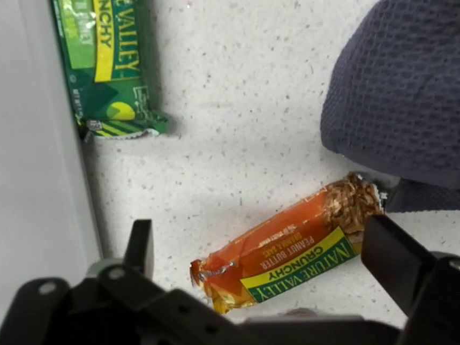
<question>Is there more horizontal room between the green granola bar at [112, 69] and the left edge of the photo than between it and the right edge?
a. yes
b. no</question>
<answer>b</answer>
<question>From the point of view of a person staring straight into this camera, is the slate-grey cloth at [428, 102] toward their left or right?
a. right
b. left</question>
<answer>b</answer>
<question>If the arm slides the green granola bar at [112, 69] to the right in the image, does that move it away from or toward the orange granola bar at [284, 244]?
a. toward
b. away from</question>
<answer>a</answer>
